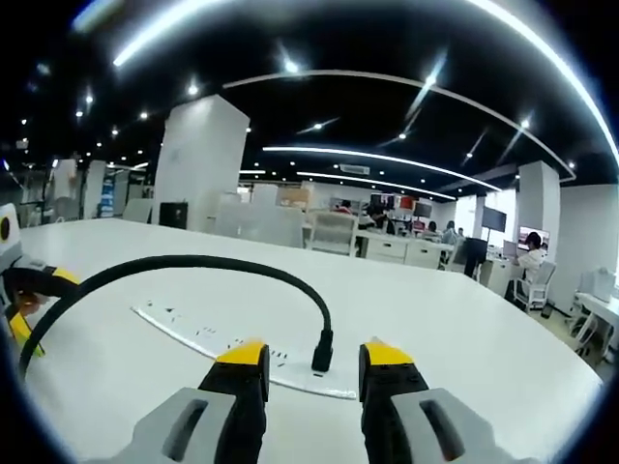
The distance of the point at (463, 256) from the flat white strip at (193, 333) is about 88 inches.
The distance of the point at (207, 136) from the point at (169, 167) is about 29 inches.
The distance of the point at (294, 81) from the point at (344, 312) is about 135 inches.
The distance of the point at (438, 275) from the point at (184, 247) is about 33 inches.
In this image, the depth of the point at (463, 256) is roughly 66 inches.
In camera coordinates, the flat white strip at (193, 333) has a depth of 7 inches.
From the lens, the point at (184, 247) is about 22 inches away.
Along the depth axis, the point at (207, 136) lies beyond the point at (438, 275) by 64 inches.
